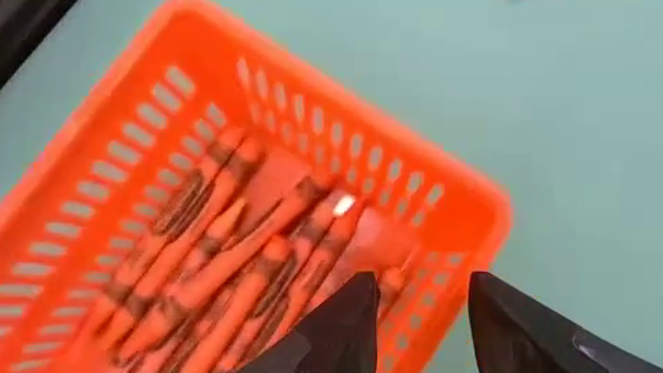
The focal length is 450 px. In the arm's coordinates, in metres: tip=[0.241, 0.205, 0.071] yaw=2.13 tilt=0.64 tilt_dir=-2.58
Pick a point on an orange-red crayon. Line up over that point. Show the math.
Orange-red crayon: at (175, 218)
Going straight down, the gripper lands at: (411, 311)
Error right in the image ≈ -0.082 m
Error up in the image ≈ 0.031 m
Image right, in the arm's axes = (cos(yaw), sin(yaw)) = (cos(2.13), sin(2.13)) = (-0.531, 0.848)
Image up, in the arm's axes = (-sin(yaw), cos(yaw)) = (-0.848, -0.531)
Move = error right * image right + error up * image up = -0.082 * (-0.531, 0.848) + 0.031 * (-0.848, -0.531) = (0.017, -0.086) m
Target = tip + move = (0.241, 0.205) + (0.017, -0.086) = (0.258, 0.119) m
Distance to move = sqrt(0.017^2 + (-0.086)^2) = 0.088 m
Lined up already (within 0.02 m)? 0.088 >= 0.02, so no
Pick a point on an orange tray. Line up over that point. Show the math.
Orange tray: at (203, 75)
Going straight down, the gripper lands at: (411, 311)
Error right in the image ≈ -0.066 m
Error up in the image ≈ 0.071 m
Image right, in the arm's axes = (cos(yaw), sin(yaw)) = (cos(2.13), sin(2.13)) = (-0.531, 0.848)
Image up, in the arm's axes = (-sin(yaw), cos(yaw)) = (-0.848, -0.531)
Move = error right * image right + error up * image up = -0.066 * (-0.531, 0.848) + 0.071 * (-0.848, -0.531) = (-0.025, -0.094) m
Target = tip + move = (0.241, 0.205) + (-0.025, -0.094) = (0.216, 0.111) m
Distance to move = sqrt((-0.025)^2 + (-0.094)^2) = 0.097 m
Lined up already (within 0.02 m)? 0.097 >= 0.02, so no
